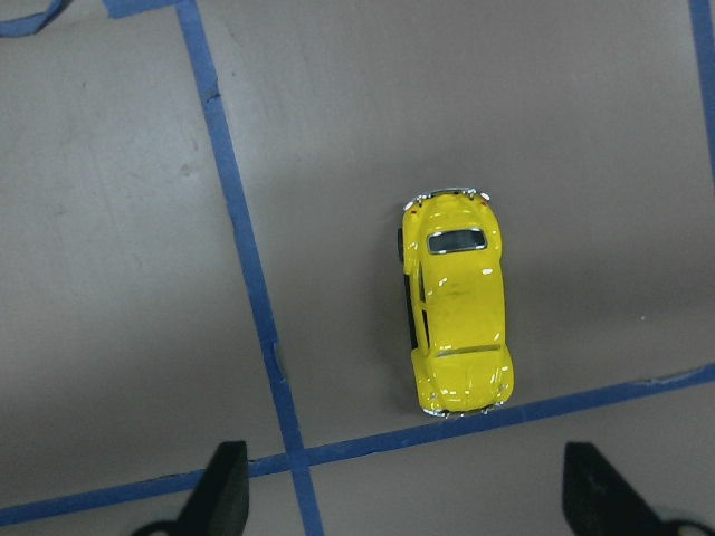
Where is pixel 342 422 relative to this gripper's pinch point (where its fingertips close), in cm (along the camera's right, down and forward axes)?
(-2.2, 2.4, 11.6)

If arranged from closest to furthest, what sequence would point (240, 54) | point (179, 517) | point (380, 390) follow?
point (179, 517) → point (240, 54) → point (380, 390)

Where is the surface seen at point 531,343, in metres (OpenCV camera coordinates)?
(0.089, 0.038, 0.271)

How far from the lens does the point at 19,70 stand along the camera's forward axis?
9.88 inches

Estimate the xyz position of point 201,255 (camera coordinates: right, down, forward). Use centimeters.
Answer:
(-8.1, -0.8, 26.4)

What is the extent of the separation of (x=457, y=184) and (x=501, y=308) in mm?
67

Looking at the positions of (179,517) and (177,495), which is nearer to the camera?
(179,517)

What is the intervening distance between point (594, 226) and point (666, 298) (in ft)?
0.18

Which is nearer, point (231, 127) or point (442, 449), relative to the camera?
point (231, 127)

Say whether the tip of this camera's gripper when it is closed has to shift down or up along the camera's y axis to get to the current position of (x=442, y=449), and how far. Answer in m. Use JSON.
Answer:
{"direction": "down", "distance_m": 0.039}

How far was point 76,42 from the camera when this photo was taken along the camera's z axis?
25.0 cm

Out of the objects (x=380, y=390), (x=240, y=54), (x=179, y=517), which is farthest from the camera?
(x=380, y=390)

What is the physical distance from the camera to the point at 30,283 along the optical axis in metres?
0.27

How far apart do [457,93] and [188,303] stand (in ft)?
0.56

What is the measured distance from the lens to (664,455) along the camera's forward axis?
279 mm

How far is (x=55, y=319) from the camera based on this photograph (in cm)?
26.8

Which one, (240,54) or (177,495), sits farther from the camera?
(177,495)

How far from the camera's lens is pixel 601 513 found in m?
0.12

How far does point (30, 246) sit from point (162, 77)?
10.9 cm

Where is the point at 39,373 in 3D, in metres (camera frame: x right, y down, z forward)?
(-0.168, 0.054, 0.271)

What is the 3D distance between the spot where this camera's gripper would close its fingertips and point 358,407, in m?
0.12

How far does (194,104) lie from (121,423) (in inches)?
6.72

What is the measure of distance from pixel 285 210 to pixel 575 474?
17.7cm

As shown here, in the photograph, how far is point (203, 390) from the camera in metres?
0.27

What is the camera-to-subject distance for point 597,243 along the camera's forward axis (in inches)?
10.38

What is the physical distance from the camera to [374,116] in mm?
255

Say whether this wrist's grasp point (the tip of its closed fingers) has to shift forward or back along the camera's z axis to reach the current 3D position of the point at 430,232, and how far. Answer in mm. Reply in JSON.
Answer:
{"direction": "forward", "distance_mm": 75}
